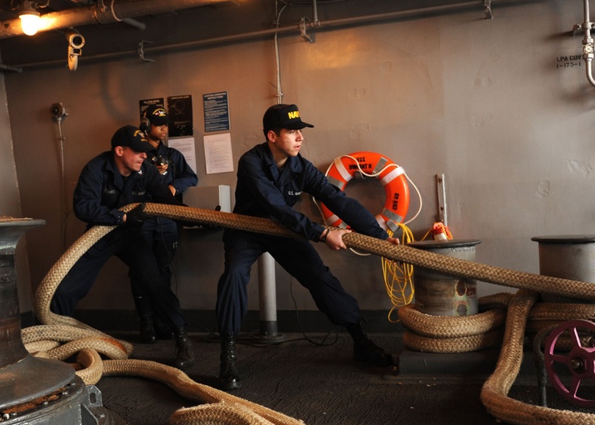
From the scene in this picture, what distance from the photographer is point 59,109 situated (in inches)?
214

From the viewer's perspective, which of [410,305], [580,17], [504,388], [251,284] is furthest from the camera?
[251,284]

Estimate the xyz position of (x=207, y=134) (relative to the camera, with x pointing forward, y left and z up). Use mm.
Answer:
(5029, 731, 628)

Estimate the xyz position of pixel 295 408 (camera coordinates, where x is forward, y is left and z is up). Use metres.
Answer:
(2.78, 0.01, -0.89)

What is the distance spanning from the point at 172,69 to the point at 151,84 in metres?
0.23

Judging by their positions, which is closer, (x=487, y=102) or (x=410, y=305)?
(x=410, y=305)

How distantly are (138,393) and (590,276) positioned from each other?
2334mm

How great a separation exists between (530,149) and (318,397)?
94.8 inches

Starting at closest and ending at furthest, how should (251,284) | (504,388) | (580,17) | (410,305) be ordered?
(504,388)
(410,305)
(580,17)
(251,284)

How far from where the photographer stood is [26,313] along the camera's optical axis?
18.4 feet

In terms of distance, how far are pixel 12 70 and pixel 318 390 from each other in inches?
167

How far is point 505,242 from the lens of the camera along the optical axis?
4.33m

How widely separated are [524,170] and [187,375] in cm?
265

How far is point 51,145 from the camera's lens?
18.2 feet

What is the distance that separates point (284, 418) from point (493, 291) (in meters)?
2.43

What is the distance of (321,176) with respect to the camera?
149 inches

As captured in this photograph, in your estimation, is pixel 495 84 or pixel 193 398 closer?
pixel 193 398

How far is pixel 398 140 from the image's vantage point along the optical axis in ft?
14.9

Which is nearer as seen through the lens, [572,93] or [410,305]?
[410,305]

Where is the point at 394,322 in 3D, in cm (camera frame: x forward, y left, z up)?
(455, -72, -82)

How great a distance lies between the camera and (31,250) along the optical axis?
5.64 metres

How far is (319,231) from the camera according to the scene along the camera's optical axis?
330 centimetres

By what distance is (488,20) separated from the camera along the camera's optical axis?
431cm
